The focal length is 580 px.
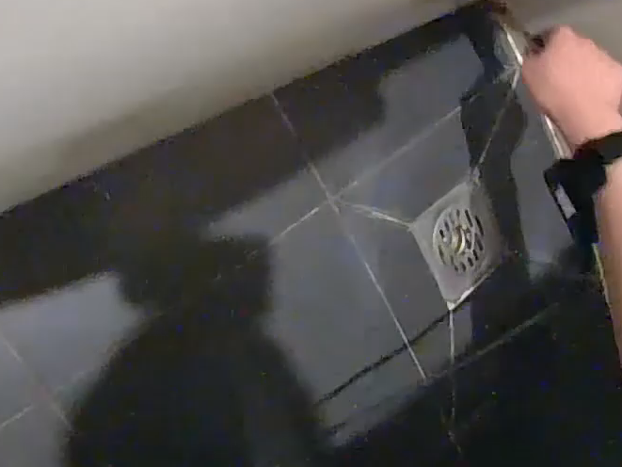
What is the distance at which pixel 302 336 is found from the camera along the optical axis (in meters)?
0.52

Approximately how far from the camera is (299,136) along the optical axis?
0.51 m

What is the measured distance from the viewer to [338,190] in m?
0.53

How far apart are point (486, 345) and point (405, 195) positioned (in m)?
0.20

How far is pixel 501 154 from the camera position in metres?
0.61

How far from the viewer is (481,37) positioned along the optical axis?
1.949 feet

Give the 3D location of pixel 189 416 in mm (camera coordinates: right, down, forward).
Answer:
(-101, 158, 472)

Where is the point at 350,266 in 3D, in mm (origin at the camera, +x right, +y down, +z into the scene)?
(37, 30, 534)

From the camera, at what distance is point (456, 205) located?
58.8 centimetres

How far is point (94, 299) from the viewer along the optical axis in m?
0.44

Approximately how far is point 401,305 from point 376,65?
0.23 m

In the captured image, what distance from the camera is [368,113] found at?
53.4cm

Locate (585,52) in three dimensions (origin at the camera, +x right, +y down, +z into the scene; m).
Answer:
(0.228, -0.145, 0.415)

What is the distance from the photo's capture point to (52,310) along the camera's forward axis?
0.42 meters
